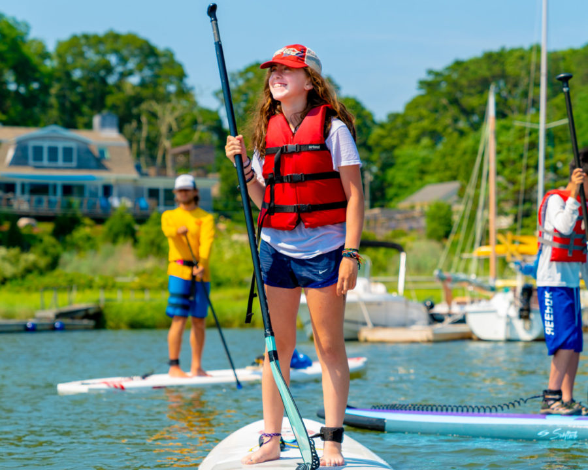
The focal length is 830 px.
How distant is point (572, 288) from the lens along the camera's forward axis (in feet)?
20.7

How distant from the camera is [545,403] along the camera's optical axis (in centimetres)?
636

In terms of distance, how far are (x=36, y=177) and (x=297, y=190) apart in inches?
1758

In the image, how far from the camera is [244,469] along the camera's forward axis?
4.11 meters

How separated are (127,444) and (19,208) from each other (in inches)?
1526

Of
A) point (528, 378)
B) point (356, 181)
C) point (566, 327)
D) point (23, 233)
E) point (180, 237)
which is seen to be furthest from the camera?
point (23, 233)

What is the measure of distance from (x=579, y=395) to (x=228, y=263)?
2683 cm

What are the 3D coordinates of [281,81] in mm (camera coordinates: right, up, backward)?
(-65, 785, -4270)

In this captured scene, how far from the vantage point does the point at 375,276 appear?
35.2 metres

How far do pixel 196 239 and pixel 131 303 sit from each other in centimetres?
1606

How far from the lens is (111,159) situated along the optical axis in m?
50.7

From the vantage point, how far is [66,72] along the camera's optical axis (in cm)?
7388

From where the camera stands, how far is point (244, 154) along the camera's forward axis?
13.9 ft

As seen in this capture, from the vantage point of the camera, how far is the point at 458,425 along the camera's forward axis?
244 inches

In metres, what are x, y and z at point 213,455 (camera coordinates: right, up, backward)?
(-0.45, -1.22, -4.60)

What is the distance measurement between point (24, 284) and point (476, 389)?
951 inches

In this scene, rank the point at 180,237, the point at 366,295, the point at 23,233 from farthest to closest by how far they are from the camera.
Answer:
the point at 23,233 > the point at 366,295 > the point at 180,237

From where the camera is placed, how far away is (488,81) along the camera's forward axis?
259 feet

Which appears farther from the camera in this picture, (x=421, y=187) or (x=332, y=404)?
(x=421, y=187)

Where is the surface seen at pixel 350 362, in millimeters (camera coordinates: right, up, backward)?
(707, -1597, -10422)

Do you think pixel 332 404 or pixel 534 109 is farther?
pixel 534 109

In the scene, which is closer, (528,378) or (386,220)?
(528,378)

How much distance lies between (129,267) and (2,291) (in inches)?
218
